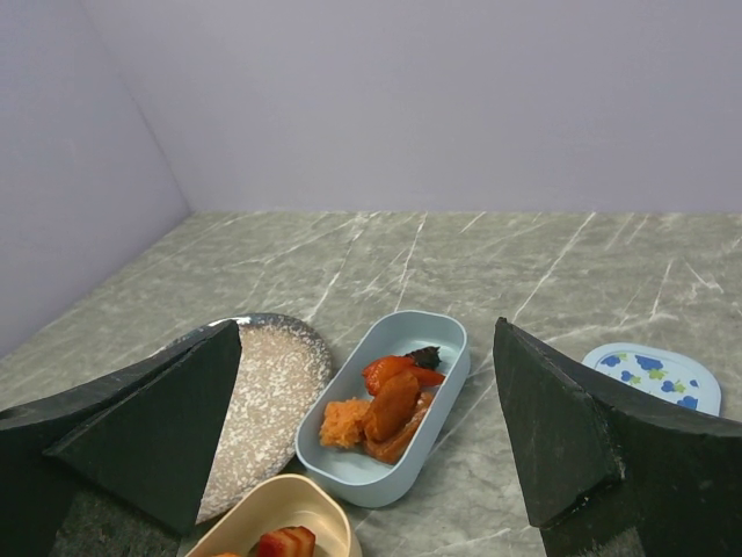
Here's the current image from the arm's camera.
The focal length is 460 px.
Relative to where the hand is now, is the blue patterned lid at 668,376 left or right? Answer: right
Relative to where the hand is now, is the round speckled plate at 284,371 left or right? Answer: left
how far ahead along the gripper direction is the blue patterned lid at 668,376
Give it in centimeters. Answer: 9.8
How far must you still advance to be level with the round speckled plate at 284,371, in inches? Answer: 6.1
